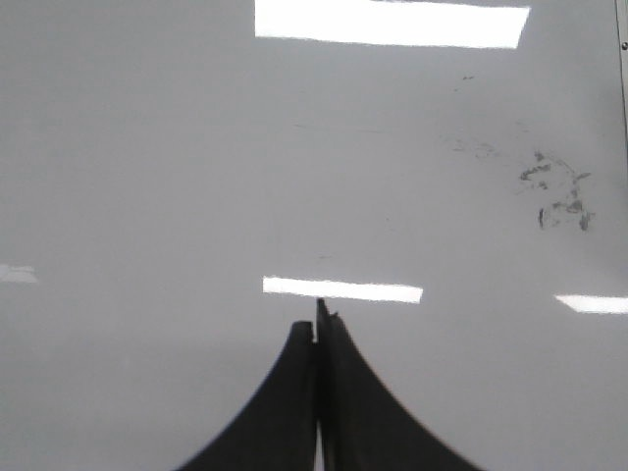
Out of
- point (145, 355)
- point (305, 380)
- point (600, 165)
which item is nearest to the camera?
point (305, 380)

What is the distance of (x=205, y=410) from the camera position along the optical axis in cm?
32.5

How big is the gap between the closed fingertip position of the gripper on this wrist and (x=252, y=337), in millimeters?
228

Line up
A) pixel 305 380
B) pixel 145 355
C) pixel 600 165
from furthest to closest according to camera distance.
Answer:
1. pixel 600 165
2. pixel 145 355
3. pixel 305 380

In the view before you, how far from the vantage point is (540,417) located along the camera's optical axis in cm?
32.8

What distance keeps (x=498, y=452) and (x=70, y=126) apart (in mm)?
379

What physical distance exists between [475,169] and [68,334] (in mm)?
312

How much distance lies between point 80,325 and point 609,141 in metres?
0.405

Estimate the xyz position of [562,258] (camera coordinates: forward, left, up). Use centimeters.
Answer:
(34.9, -18.0, -2.5)

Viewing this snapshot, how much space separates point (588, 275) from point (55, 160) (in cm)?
39.3

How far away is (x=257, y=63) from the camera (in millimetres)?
373

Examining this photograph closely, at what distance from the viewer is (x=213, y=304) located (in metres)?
0.339

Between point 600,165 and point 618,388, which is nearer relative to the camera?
point 618,388

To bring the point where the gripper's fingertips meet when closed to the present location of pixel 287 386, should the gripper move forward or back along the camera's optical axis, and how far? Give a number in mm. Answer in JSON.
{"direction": "back", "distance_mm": 33}

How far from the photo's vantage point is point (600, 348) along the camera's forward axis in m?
0.338

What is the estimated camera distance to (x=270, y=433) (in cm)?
6.9

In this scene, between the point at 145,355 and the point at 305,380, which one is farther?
the point at 145,355

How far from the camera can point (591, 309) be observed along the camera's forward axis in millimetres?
343

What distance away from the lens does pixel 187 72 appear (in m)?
0.371

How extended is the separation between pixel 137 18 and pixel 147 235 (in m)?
0.171

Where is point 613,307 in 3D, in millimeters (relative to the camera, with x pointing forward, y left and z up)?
(343, -213, -59)

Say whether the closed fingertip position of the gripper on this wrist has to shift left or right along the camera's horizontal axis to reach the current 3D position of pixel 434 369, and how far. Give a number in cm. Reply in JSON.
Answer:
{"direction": "right", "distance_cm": 8.1}

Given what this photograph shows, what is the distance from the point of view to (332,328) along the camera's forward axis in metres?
0.109

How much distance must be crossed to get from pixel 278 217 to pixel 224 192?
44mm

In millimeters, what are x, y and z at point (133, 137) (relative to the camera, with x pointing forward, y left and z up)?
(361, 132, 64)

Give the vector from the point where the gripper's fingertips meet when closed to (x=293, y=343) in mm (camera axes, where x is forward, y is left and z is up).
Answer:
(-17, 7, 7)

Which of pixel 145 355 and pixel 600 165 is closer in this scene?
pixel 145 355
